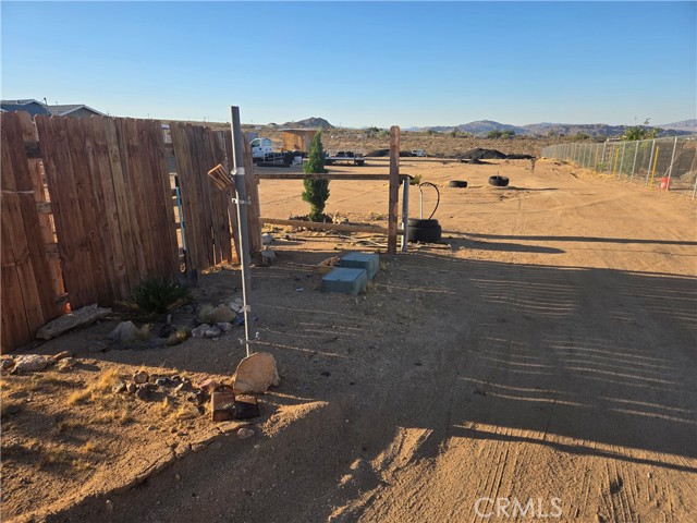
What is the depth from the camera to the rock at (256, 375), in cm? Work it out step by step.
Edge pixels: (233, 377), (279, 377)
True span across the line of sight ≈ 31.4 cm
Span in the image = 279 - 233 = 46 px
Focal length ≈ 460 px
Depth = focal length * true span / span in the image = 460 * 31.4 / 46 = 314.0 cm
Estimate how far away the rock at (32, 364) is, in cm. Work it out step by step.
Edge pixels: (14, 364), (53, 361)
True span across the line of sight ≈ 28.9 cm
Span in the image = sqrt((53 - 14)^2 + (364 - 361)^2) = 39 px
Depth = focal length * true span / span in the image = 460 * 28.9 / 39 = 340.9 cm
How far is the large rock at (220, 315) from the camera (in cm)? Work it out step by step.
Edge pixels: (204, 315), (236, 313)
True span across the line of sight ≈ 30.8 cm
Span in the image = sqrt((236 - 204)^2 + (315 - 313)^2) = 32 px
Depth = focal length * true span / span in the image = 460 * 30.8 / 32 = 442.8 cm
